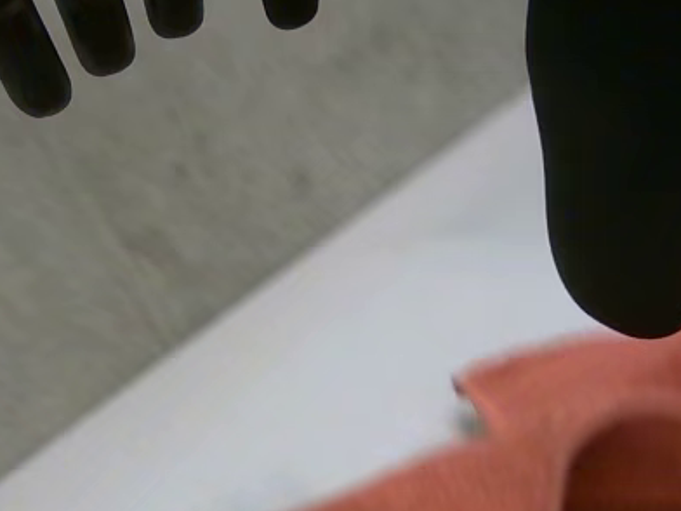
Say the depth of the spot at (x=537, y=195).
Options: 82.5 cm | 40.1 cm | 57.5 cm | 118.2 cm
57.5 cm

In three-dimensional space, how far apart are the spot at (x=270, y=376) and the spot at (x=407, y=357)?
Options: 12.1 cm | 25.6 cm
12.1 cm

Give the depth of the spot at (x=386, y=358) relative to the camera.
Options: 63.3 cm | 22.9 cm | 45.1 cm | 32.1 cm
45.1 cm

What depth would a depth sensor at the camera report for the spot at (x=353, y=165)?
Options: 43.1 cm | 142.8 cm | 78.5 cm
78.5 cm

